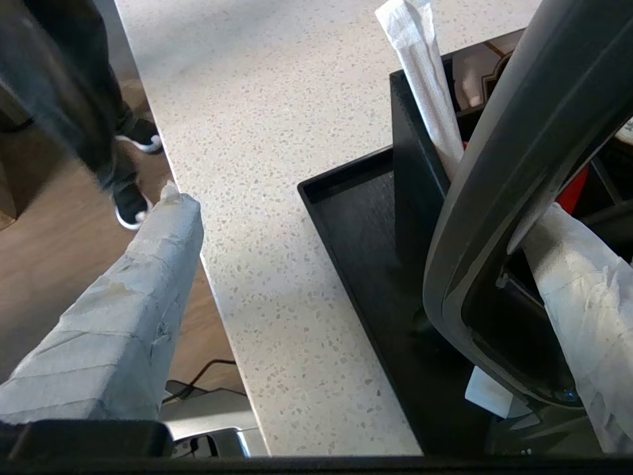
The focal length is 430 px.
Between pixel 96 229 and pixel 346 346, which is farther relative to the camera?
pixel 96 229

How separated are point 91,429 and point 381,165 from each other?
0.27 m

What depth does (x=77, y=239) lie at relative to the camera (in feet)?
4.55

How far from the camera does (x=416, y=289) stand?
0.833 ft

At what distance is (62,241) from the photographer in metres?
1.40

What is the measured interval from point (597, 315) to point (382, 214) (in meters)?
0.20

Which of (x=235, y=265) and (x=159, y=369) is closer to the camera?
(x=159, y=369)

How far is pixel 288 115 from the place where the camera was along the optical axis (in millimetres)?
339

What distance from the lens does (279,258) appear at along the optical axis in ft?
0.92

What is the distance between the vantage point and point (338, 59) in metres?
0.36

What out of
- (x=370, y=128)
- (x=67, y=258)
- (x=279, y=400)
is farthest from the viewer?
(x=67, y=258)

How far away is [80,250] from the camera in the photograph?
1.36m

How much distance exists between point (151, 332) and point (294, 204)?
0.733 ft

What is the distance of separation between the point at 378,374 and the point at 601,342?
16.8cm

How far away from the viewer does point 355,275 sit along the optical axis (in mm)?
266

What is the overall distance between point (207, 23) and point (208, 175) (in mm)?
187

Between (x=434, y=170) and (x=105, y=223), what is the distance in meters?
1.40

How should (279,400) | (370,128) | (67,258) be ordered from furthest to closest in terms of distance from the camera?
1. (67,258)
2. (370,128)
3. (279,400)

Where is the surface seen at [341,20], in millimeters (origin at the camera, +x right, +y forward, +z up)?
(23, 383, 198)

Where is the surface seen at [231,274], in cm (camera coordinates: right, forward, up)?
(-5.6, 28.1, -2.4)

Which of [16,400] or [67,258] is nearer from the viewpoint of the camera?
[16,400]

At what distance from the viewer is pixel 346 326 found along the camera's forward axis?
9.88 inches

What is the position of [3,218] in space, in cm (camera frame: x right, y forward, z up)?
(-106.7, 145.4, 6.6)
